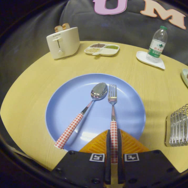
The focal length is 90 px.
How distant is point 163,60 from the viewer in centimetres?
30.2

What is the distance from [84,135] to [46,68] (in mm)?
365

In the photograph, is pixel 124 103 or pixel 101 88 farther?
pixel 101 88

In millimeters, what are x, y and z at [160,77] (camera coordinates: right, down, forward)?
(227, -70, 230)

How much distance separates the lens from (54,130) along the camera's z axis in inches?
6.06

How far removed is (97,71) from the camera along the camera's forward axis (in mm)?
271

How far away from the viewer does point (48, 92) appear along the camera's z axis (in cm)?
24.7

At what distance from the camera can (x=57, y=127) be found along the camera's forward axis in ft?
0.532

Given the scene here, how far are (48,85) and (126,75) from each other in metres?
0.261

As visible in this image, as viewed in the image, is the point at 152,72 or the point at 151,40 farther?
the point at 151,40

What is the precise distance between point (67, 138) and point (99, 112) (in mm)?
92

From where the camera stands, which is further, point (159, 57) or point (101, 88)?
point (159, 57)

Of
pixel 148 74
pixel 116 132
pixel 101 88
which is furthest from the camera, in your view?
pixel 148 74

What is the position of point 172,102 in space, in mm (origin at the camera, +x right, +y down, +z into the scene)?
(222, 25, 168)

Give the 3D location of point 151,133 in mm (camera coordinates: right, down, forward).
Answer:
(118, 101, 135)

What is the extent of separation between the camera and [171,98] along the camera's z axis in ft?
0.576

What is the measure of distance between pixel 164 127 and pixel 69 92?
0.851 feet

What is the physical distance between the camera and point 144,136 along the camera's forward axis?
13.5cm

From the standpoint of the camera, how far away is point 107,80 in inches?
8.47

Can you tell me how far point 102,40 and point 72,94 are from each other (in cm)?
56.8

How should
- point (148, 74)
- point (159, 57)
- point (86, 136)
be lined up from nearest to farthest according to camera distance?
point (86, 136) → point (148, 74) → point (159, 57)

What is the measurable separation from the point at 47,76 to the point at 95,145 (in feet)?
1.041

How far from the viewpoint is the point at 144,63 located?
285mm
